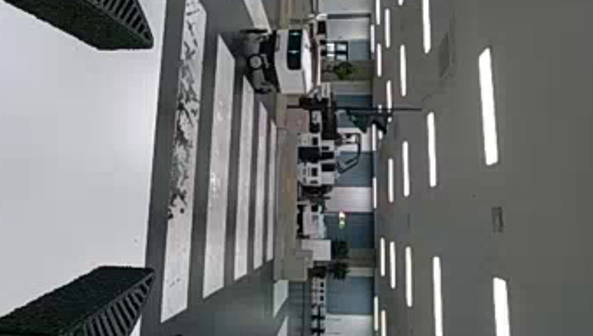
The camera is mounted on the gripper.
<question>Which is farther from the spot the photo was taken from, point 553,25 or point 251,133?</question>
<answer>point 251,133</answer>
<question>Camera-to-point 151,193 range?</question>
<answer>about 215 cm</answer>
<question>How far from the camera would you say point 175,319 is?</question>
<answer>about 251 cm</answer>
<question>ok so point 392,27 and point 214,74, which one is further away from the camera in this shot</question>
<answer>point 392,27</answer>
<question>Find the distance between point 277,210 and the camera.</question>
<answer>about 679 cm</answer>
